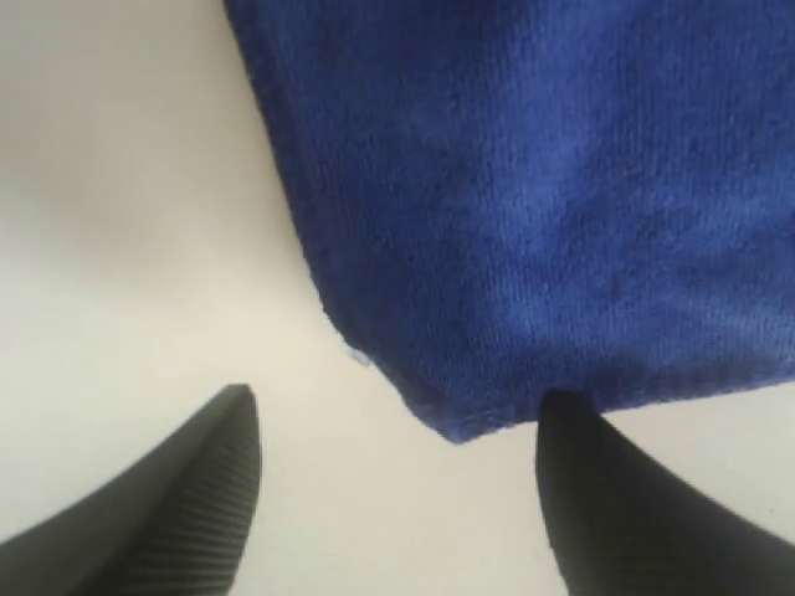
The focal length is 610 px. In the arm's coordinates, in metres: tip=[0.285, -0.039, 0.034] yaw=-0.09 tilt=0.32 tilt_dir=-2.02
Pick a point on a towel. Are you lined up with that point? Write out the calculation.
Towel: pixel (534, 200)
Spot straight below the gripper: (398, 397)
Offset right in the image ≈ 0.021 m
Offset up in the image ≈ 0.044 m
Image right, in the arm's axes = (cos(yaw), sin(yaw)) = (cos(-0.09), sin(-0.09)) = (0.996, -0.090)
Image up, in the arm's axes = (-sin(yaw), cos(yaw)) = (0.090, 0.996)
Move = offset right × image right + offset up × image up = 0.021 × (0.996, -0.090) + 0.044 × (0.090, 0.996) = (0.025, 0.042) m
Target = tip + move = (0.285, -0.039) + (0.025, 0.042) = (0.310, 0.003) m
Distance to move = √(0.025² + 0.042²) = 0.049 m
Lined up (within 0.02 m)? 0.049 ≥ 0.02, so no
